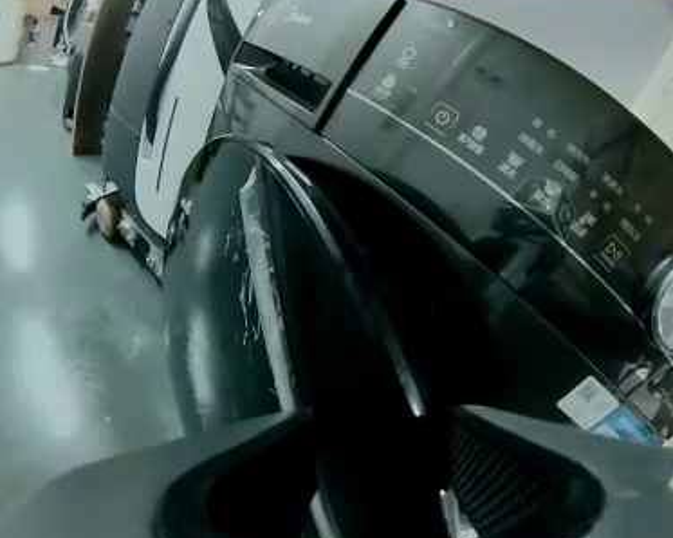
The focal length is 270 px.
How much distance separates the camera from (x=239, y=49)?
0.27 m

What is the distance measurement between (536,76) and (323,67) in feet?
0.52

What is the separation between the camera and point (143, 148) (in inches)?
23.50

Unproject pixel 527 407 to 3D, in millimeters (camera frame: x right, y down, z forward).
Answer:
(130, 97, 148)

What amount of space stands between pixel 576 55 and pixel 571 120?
1.75 inches

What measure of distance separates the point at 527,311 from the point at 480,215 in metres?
0.07

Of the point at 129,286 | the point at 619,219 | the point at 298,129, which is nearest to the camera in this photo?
the point at 619,219

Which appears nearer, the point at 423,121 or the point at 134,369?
the point at 423,121

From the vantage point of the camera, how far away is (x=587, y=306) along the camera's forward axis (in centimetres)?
12.1

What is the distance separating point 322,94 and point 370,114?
2.03 inches

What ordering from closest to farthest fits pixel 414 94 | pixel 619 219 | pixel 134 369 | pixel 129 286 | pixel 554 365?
pixel 619 219 → pixel 554 365 → pixel 414 94 → pixel 134 369 → pixel 129 286

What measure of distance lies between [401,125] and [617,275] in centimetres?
16.7

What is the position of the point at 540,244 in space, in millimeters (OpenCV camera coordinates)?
(118, -15, 133)

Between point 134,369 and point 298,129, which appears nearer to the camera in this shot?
point 298,129

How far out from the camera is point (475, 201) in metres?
0.15

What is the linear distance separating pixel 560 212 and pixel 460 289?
7.8cm

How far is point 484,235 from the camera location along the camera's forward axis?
151 millimetres

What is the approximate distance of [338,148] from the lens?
0.661ft

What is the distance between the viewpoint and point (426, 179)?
6.53 inches

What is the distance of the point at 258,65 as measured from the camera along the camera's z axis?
0.810 feet

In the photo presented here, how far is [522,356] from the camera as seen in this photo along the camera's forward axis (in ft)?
0.48

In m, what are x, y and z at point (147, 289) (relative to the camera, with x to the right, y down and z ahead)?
(-0.605, 0.062, 0.798)

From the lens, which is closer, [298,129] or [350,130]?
[350,130]
